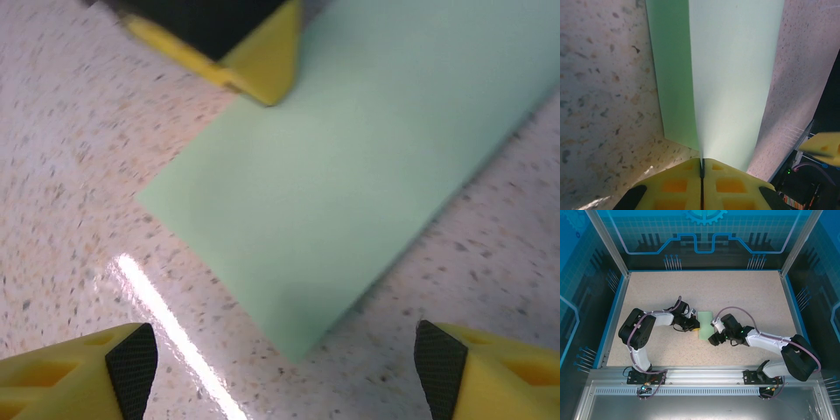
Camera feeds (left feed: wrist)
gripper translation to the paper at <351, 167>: Right 30 mm, then up 23 mm, then forward 79 mm
